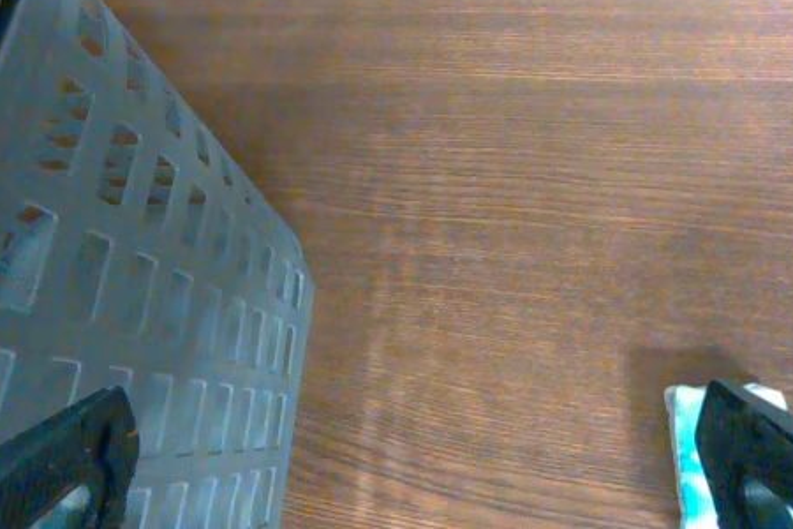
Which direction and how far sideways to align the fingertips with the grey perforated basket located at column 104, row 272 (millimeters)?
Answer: Left: 93 millimeters.
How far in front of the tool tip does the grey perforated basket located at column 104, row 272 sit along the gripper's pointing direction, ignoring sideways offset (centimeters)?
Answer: 7 centimeters.
